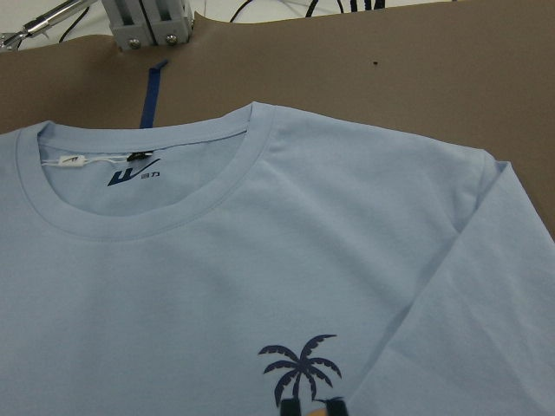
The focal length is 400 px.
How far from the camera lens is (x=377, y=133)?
28.8 centimetres

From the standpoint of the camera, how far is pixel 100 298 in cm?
23.0

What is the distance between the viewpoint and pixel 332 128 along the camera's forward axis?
0.294 meters

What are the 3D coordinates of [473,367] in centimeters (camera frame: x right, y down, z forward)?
(9.5, 7.8, 19.5)

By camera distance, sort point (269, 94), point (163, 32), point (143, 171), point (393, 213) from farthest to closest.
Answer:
point (163, 32) > point (269, 94) > point (143, 171) > point (393, 213)

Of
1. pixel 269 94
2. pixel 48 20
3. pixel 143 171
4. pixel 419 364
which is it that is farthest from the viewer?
pixel 48 20

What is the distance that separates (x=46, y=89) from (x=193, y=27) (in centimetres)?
13.9

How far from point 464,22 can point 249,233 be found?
28.0 centimetres

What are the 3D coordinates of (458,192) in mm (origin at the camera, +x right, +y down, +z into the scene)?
(114, -9, 254)

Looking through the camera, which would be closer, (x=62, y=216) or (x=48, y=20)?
(x=62, y=216)

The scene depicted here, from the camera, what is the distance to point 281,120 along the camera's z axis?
303 millimetres

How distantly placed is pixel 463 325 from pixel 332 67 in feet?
0.738

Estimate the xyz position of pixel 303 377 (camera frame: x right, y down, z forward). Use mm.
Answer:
(12, 84, 198)

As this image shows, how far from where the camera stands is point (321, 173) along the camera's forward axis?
271 mm

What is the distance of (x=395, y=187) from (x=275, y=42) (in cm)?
18.6

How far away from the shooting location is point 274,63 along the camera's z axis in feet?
1.125

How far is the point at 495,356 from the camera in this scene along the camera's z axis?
0.197m

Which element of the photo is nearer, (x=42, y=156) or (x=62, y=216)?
(x=62, y=216)

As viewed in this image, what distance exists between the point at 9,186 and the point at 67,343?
0.135m

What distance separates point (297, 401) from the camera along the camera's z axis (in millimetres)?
192

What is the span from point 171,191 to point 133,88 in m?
0.120

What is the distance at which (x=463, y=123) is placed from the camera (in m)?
0.288
